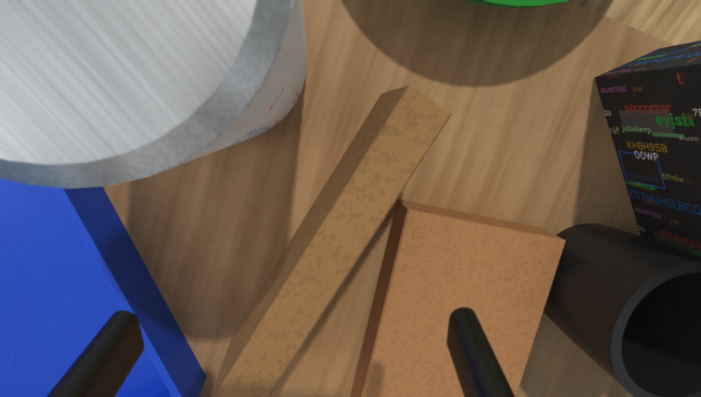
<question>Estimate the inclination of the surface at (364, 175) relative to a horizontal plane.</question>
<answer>0°</answer>
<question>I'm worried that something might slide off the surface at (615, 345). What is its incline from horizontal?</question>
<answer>2°</answer>
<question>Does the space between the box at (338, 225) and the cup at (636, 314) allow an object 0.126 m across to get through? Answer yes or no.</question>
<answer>No</answer>
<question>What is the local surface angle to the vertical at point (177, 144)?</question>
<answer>45°</answer>
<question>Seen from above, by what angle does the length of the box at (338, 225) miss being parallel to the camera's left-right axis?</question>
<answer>58°</answer>
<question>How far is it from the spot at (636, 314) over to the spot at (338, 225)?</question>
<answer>0.156 m</answer>
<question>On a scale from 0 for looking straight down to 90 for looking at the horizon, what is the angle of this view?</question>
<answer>12°</answer>
